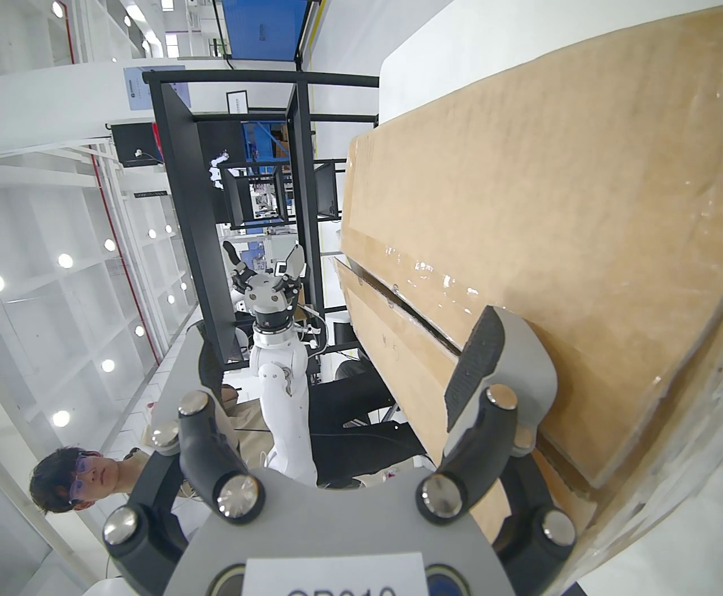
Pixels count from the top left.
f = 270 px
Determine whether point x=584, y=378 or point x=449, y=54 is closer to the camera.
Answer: Point x=584, y=378
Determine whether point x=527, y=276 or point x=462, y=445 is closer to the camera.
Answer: Point x=462, y=445
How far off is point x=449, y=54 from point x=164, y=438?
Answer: Roughly 49.6 cm
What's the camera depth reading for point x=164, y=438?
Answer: Roughly 7.3 cm
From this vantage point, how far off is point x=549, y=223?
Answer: Roughly 8.5 cm
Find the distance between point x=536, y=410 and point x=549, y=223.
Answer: Roughly 5.8 cm
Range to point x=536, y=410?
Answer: Roughly 7.4 cm
